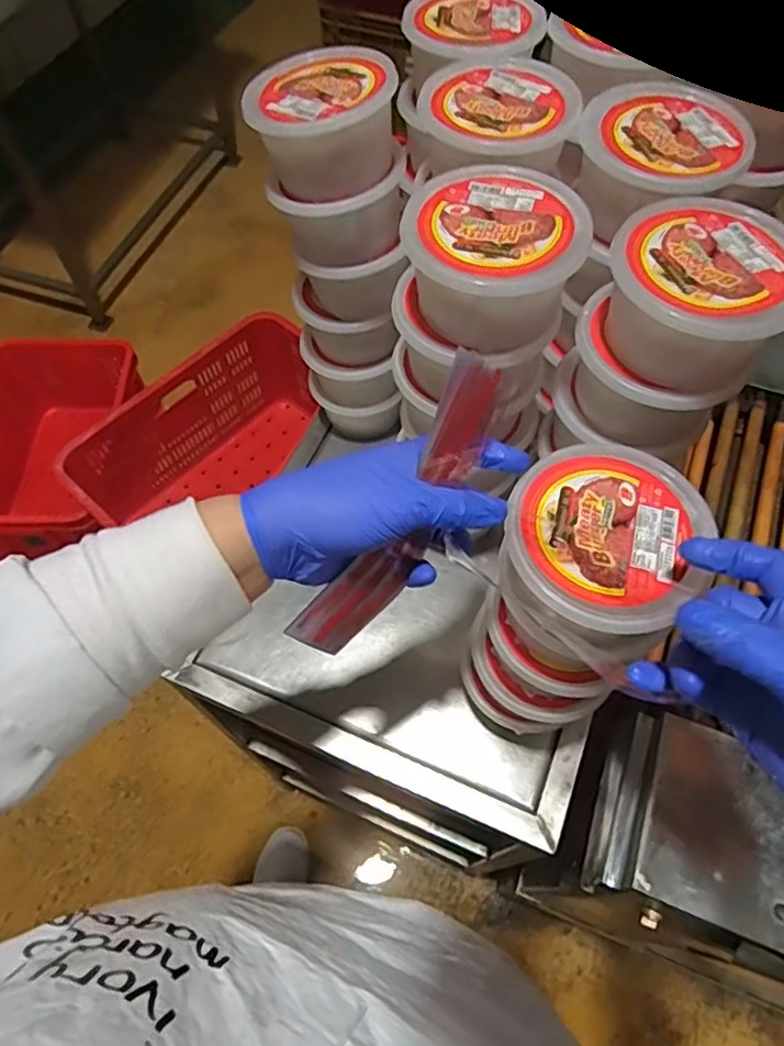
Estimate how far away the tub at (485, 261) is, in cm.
44.0
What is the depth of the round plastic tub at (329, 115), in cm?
51.7
